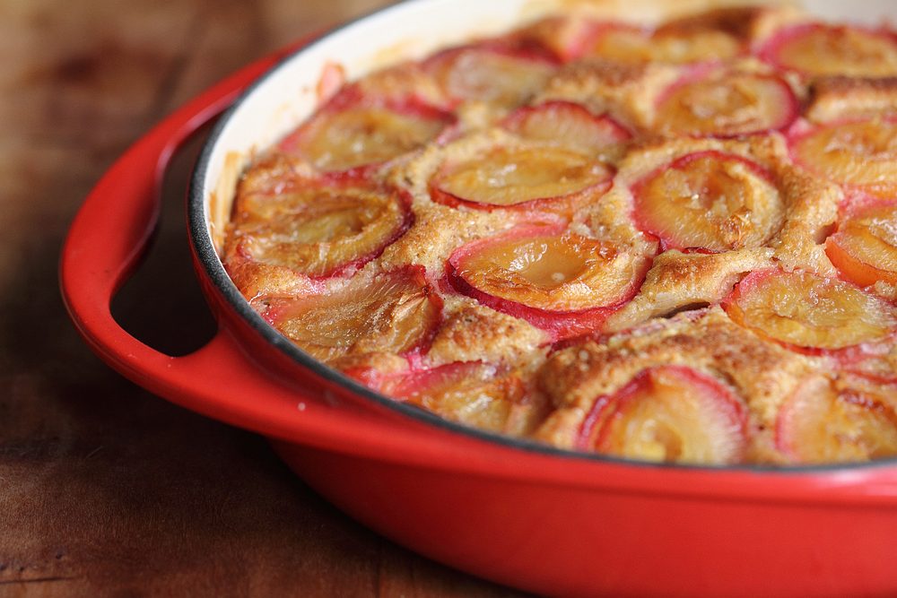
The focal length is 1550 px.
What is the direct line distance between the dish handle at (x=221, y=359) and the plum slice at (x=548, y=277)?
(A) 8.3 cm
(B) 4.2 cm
(A)
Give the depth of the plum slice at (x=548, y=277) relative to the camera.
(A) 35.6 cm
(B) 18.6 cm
(A)
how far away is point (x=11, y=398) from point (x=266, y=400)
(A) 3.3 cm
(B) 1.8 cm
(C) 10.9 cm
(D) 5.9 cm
(C)
